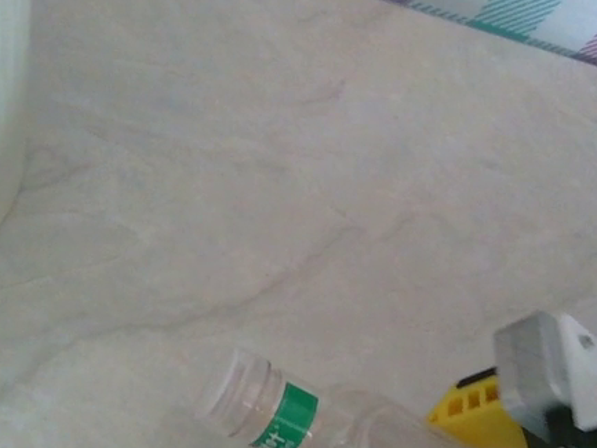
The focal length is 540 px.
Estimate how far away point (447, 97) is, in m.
0.548
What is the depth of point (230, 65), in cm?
44.4
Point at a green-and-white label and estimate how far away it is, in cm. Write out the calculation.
Position in the image: (286, 430)
Endpoints: (275, 416), (305, 433)
Apparent size = √((305 - 275)² + (433 - 416)²) = 34 px
Physical size ≈ 1.7 cm
Distance from the camera = focal length × physical size / apparent size = 540 × 1.7 / 34 = 27.0 cm
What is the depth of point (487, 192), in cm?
52.5
